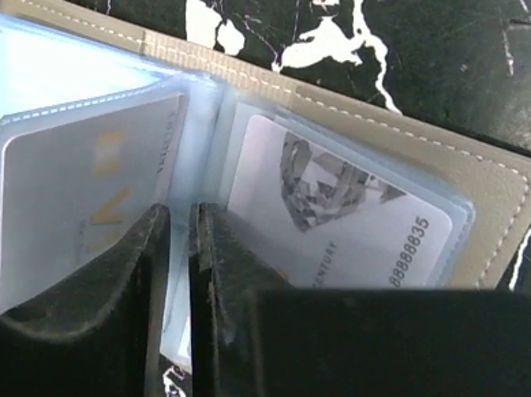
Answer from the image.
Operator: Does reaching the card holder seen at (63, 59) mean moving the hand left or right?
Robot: left
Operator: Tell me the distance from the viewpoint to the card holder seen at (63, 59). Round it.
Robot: ~14 cm
